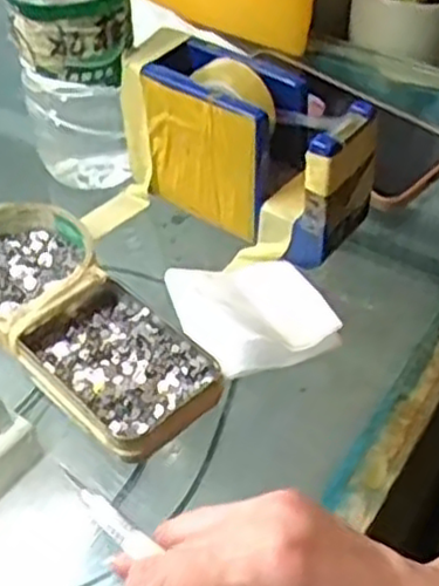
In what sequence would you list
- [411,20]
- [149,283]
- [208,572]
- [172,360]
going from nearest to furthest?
[208,572]
[172,360]
[411,20]
[149,283]

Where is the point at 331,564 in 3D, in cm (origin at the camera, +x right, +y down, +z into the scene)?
(3.5, 8.5, 24.6)

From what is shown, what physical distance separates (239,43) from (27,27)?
225 millimetres

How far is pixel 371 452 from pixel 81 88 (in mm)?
239

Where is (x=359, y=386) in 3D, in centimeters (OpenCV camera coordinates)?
(11.4, 7.5, 64.0)

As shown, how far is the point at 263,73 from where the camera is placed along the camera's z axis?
0.416 metres

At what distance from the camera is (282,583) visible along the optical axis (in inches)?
9.03

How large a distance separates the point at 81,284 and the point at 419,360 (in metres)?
0.169

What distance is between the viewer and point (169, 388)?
1.196 feet

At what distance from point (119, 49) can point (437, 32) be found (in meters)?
0.265

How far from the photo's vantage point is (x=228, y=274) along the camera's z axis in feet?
1.362

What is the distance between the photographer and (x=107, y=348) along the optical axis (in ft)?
1.260

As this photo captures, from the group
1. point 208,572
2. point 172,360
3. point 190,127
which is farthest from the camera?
point 190,127

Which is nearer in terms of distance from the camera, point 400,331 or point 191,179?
point 191,179

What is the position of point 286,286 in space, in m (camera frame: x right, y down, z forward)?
(0.034, -0.003, 0.408)

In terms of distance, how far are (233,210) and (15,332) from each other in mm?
135

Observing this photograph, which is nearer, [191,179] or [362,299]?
[191,179]

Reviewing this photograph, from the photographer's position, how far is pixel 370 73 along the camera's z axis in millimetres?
577

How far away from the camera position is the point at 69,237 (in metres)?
0.435

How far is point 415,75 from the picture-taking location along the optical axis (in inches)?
22.20

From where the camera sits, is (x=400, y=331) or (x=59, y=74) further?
(x=400, y=331)

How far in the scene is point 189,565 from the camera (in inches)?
9.39

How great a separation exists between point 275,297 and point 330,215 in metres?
0.049
